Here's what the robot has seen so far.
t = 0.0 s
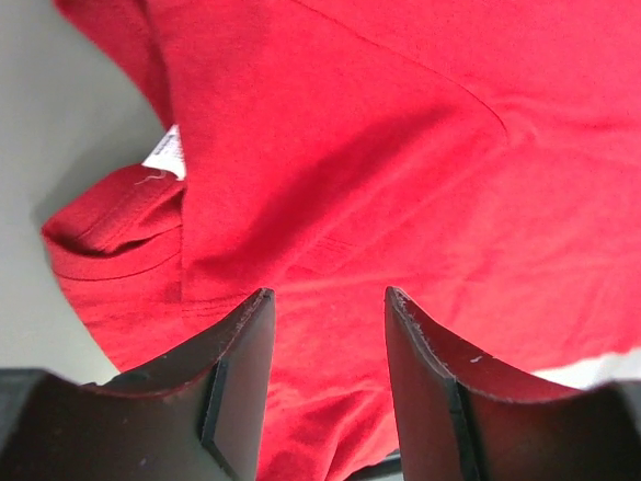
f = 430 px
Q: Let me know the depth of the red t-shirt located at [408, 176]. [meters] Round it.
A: I'd estimate 0.25 m.
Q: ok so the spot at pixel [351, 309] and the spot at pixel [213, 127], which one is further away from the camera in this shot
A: Probably the spot at pixel [351, 309].
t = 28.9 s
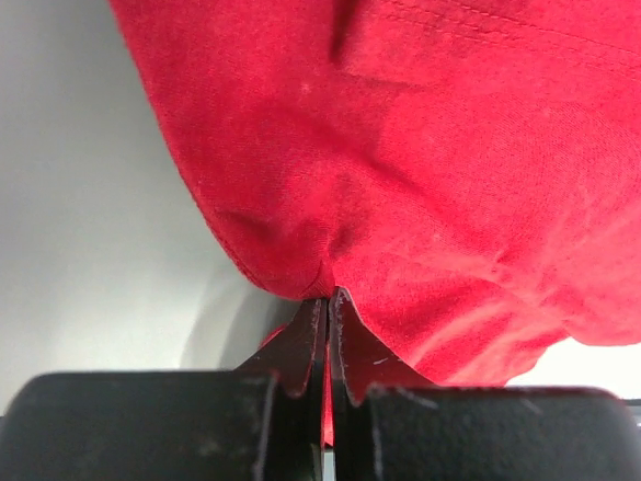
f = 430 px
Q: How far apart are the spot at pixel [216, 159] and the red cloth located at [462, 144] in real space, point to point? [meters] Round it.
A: ~0.08 m
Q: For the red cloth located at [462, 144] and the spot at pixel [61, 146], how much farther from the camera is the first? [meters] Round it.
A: My estimate is 0.03 m.
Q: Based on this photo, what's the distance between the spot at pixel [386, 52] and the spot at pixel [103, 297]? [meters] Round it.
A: Roughly 0.11 m.
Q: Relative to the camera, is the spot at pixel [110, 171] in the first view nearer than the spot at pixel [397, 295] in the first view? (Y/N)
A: N
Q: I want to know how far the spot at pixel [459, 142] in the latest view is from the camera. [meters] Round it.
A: It's about 0.14 m away.
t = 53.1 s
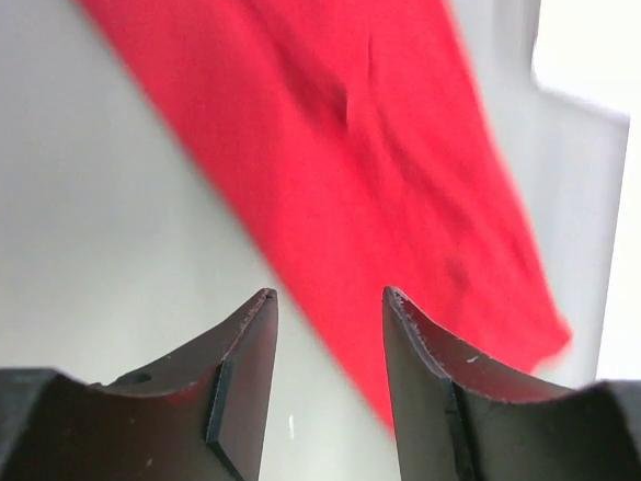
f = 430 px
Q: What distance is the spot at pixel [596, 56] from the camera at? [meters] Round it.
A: That's 0.46 m.
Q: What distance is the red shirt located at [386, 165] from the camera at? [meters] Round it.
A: I'd say 0.28 m.
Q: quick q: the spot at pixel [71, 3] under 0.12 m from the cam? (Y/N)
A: N
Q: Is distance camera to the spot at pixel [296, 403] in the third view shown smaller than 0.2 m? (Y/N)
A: N
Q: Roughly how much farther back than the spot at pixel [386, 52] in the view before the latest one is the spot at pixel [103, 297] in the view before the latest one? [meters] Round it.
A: Looks like 0.03 m.
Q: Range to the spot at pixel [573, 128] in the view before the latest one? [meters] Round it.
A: Estimated at 0.15 m.
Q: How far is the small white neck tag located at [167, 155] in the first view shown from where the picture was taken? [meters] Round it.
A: Depth: 0.18 m.
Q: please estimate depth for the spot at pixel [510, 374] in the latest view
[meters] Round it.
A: It's about 0.08 m away.
